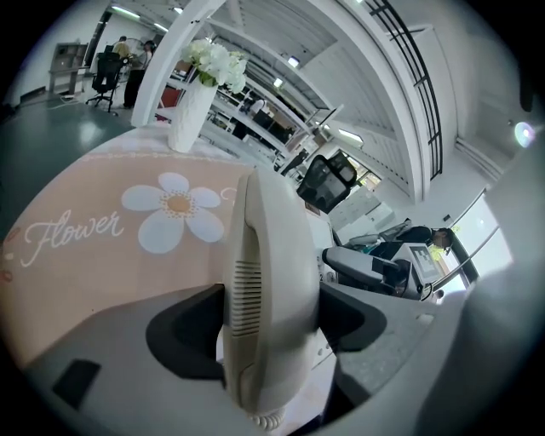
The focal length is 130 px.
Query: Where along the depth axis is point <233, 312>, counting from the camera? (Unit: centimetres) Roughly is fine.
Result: Around 8 cm.
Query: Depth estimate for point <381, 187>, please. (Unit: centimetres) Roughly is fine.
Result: Around 312 cm.
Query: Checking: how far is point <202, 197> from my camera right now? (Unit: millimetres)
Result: Around 238 mm.
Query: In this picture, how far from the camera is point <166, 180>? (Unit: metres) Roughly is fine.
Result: Around 0.20 m.
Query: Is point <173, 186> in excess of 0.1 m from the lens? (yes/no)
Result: Yes.
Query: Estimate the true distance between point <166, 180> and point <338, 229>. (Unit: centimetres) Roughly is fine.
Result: Around 393 cm.
